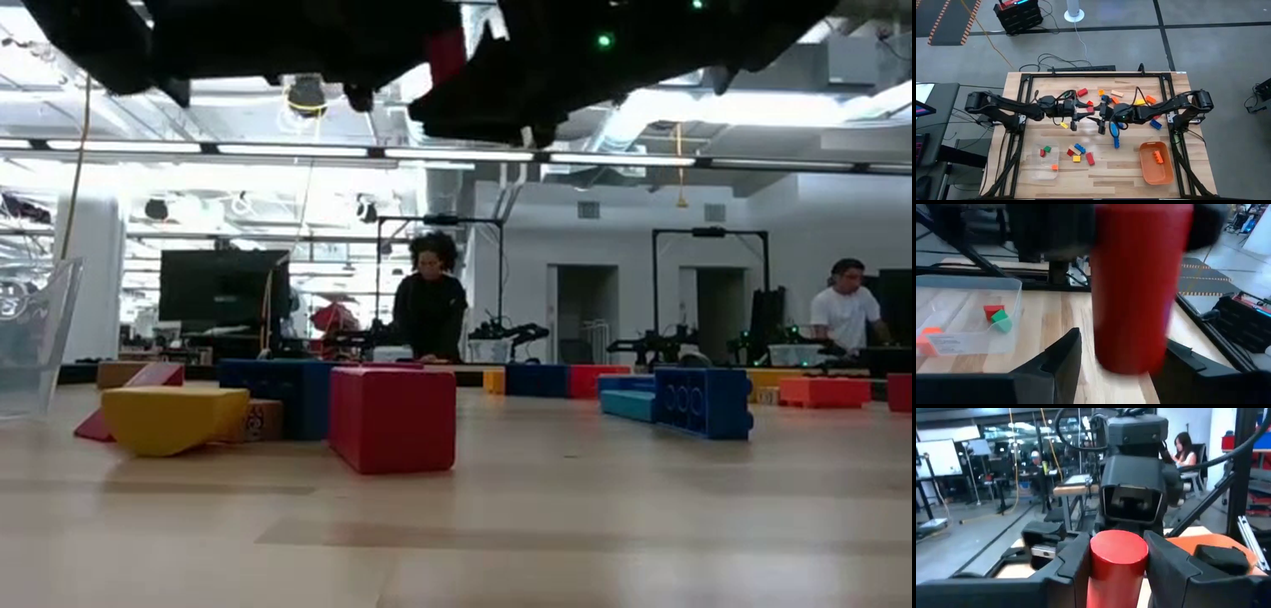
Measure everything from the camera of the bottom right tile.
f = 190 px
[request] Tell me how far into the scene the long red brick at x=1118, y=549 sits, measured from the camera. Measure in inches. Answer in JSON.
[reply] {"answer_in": 3.5}
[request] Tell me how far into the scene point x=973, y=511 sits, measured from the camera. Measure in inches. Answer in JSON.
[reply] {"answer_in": 194.5}
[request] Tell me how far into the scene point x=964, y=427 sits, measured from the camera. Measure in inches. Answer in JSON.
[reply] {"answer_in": 179.8}
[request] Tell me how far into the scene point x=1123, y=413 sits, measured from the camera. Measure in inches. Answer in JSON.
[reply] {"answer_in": 8.3}
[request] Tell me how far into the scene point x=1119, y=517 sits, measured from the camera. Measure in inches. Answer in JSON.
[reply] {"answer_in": 6.5}
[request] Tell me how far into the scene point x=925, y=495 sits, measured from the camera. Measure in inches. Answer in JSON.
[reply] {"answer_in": 158.0}
